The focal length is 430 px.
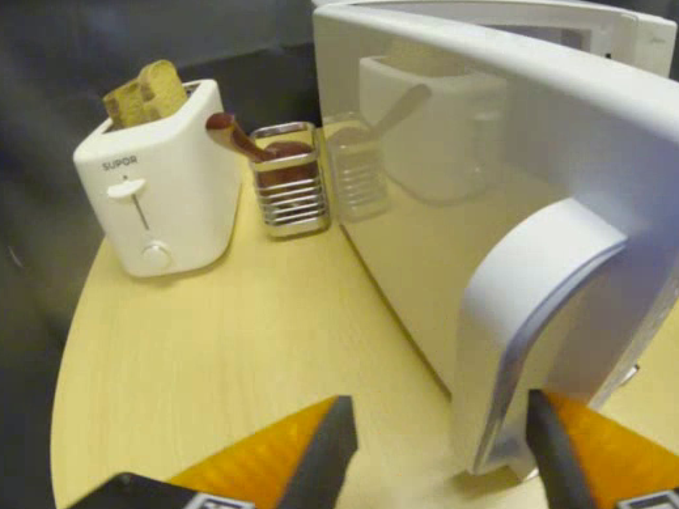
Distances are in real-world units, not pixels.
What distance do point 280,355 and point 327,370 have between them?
4.6 centimetres

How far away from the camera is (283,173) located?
431 mm

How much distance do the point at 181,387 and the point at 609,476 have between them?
330 mm

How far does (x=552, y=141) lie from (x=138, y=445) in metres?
0.361

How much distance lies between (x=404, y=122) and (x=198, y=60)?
57.7 centimetres

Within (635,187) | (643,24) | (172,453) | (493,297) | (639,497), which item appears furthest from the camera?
(643,24)

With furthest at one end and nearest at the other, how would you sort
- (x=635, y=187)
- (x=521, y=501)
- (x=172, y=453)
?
(x=172, y=453), (x=521, y=501), (x=635, y=187)

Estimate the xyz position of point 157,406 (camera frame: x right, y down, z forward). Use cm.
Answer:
(-16.2, 14.5, 31.2)

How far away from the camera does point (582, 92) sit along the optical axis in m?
0.088

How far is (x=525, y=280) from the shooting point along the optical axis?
0.097 metres

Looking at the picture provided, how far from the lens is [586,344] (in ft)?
0.378

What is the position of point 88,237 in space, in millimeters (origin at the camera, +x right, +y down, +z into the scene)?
(-431, -21, 613)

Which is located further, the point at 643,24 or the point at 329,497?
the point at 643,24

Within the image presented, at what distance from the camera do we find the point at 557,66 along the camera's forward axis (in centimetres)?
9.8

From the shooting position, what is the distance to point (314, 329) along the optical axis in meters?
0.369

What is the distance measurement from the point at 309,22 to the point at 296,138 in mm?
339

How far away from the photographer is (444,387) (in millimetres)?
301

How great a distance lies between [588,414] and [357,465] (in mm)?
194

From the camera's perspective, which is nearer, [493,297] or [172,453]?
[493,297]

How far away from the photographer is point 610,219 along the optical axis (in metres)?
0.093

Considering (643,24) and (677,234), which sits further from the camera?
(643,24)

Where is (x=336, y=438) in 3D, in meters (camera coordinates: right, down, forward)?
(-0.004, 0.068, 0.125)

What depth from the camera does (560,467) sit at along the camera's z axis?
88 mm
